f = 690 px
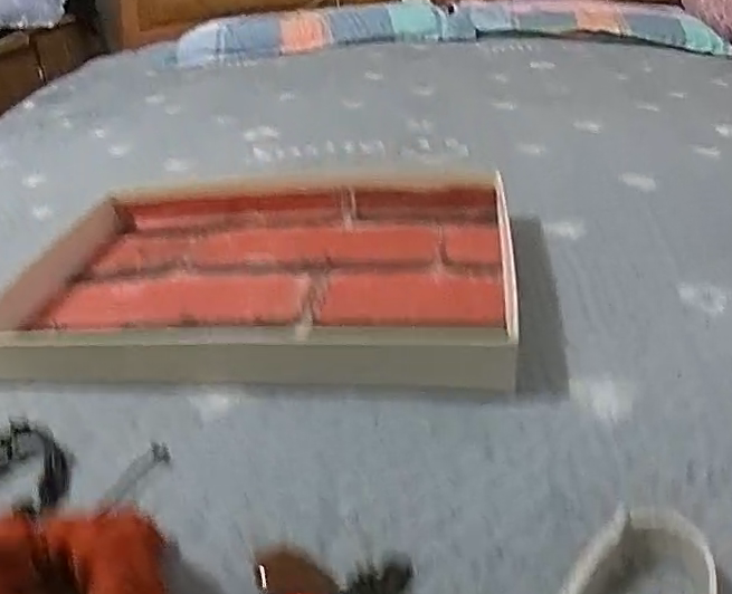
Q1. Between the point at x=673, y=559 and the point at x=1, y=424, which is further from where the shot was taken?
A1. point at x=1, y=424

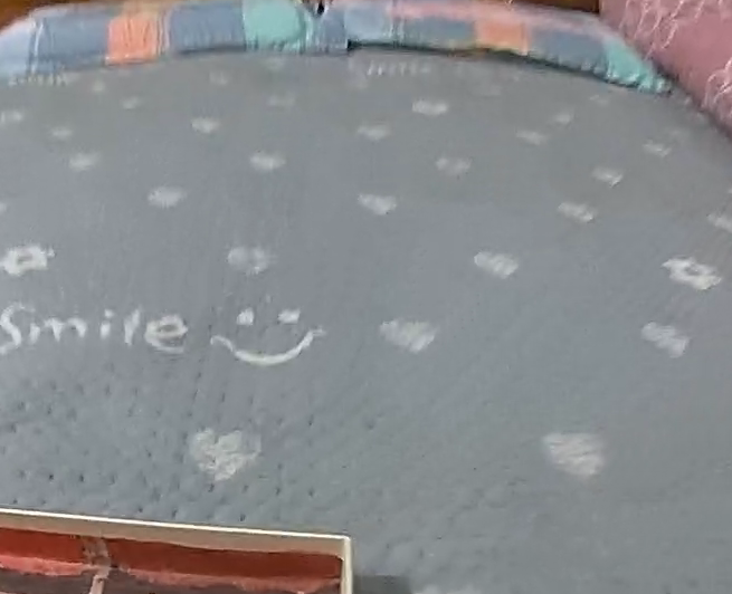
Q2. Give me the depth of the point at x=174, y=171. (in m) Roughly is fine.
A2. 0.71

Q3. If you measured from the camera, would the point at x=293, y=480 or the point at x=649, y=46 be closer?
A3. point at x=293, y=480

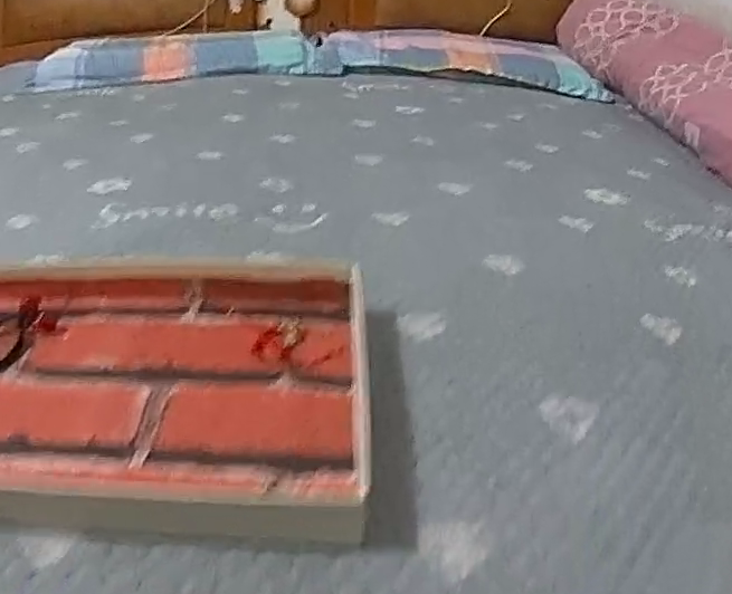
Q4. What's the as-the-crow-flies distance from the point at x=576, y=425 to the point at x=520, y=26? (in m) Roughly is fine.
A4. 1.60

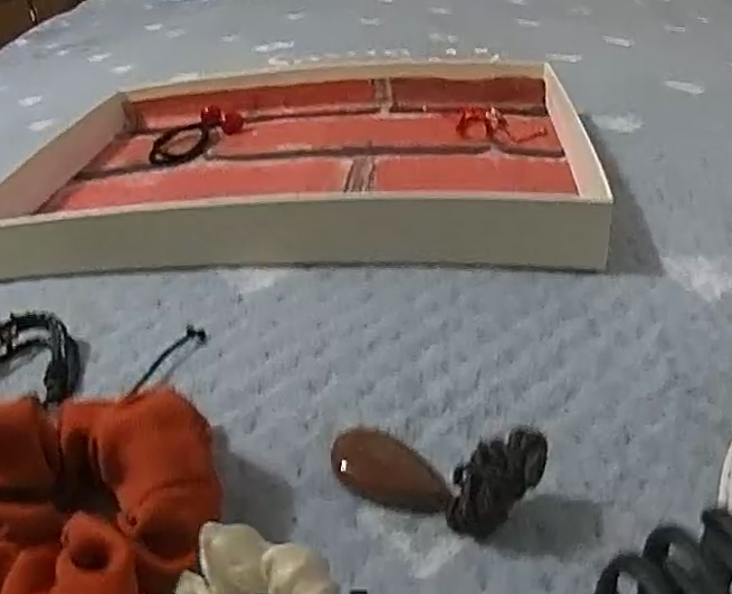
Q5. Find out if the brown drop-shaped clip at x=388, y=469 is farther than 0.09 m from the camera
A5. Yes.

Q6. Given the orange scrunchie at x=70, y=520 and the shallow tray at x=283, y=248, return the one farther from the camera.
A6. shallow tray

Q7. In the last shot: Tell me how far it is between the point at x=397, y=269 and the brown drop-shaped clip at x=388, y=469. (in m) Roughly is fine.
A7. 0.12

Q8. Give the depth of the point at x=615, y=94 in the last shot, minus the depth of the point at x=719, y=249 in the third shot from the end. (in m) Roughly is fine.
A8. -0.12

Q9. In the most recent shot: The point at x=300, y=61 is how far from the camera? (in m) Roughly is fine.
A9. 0.69

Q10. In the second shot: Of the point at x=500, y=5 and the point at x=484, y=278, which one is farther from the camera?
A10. point at x=500, y=5

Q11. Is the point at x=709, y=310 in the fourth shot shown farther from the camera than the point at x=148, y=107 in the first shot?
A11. No.

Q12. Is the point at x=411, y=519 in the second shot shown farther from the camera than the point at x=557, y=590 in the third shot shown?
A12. Yes.

